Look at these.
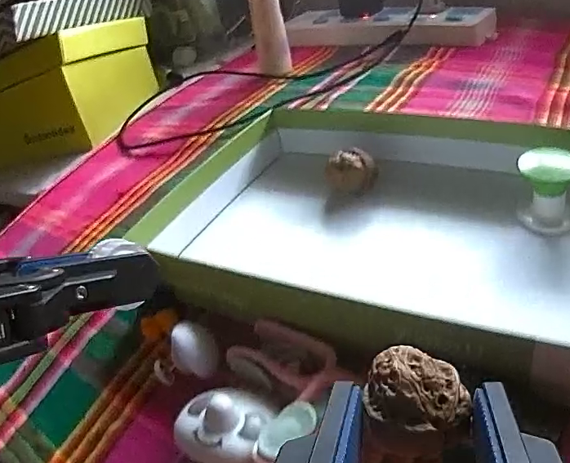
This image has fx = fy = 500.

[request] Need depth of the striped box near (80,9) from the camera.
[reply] Roughly 0.474 m.
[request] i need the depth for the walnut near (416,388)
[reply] Roughly 0.114 m.
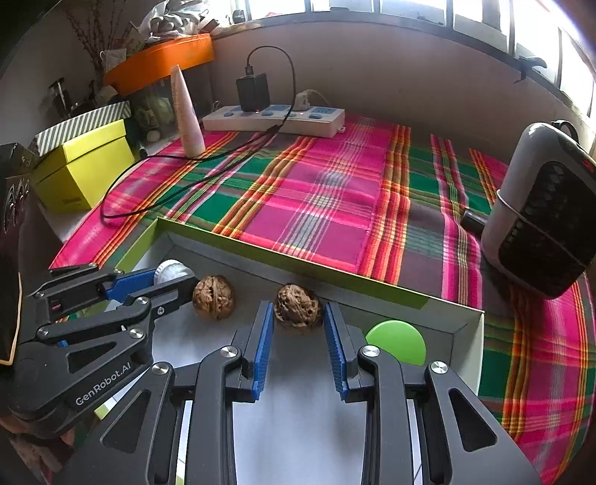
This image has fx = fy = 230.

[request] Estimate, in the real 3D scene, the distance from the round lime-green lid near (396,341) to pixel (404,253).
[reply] Roughly 0.089 m.
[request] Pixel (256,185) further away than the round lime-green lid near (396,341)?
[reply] Yep.
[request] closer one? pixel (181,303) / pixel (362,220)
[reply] Pixel (181,303).
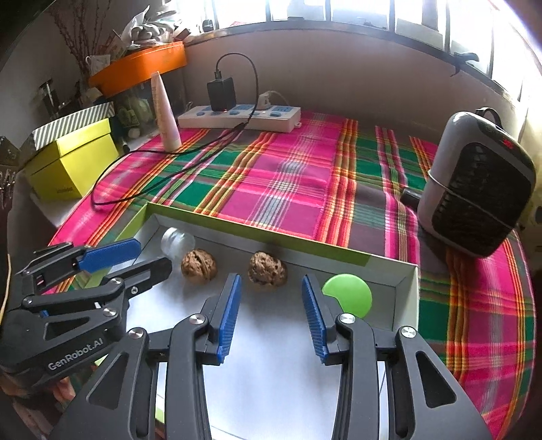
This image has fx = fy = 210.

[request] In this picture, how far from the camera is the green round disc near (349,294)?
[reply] Roughly 0.115 m.
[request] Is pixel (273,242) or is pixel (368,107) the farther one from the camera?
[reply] Pixel (368,107).
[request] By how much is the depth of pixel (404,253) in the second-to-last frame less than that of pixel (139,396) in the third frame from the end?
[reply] 0.053 m.
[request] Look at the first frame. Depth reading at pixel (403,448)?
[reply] Roughly 0.113 m.
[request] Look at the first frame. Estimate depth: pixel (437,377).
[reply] Roughly 0.116 m.
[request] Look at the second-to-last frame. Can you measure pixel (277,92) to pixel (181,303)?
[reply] Roughly 0.472 m.
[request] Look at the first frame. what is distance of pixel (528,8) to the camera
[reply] Roughly 0.533 m.
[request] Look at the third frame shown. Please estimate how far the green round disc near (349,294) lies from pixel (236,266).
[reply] Roughly 0.092 m.
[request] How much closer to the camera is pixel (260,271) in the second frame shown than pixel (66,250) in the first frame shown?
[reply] 0.192 m.
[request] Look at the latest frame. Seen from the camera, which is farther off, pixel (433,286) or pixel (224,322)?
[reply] Pixel (433,286).
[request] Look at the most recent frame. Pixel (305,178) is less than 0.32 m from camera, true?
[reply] Yep.
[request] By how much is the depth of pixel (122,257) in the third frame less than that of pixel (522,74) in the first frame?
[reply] 0.239 m.
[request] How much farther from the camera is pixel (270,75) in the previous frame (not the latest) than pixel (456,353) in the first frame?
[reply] 0.224 m.
